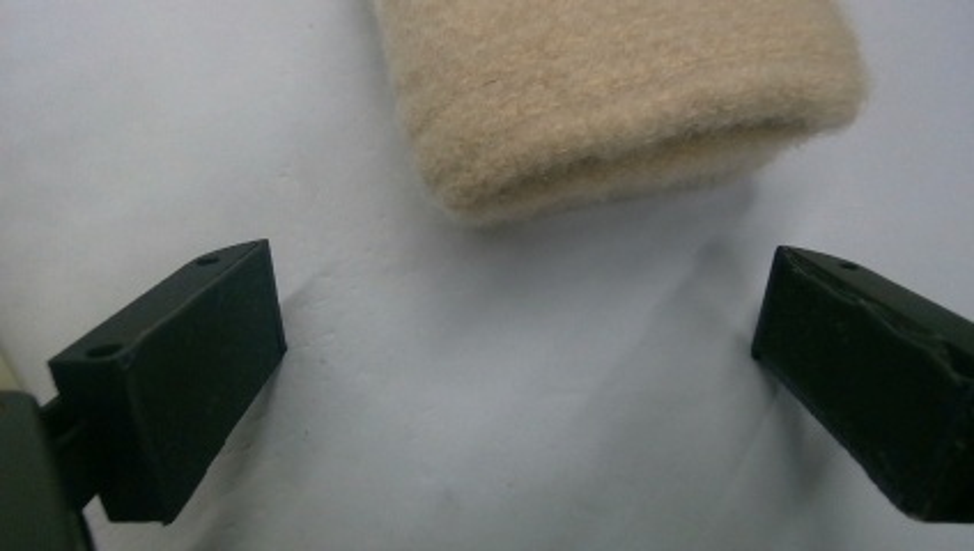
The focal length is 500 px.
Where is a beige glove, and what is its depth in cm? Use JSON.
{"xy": [621, 97], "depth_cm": 7.5}
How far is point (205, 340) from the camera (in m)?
0.068
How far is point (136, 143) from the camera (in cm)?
11.5
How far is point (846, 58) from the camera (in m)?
0.080
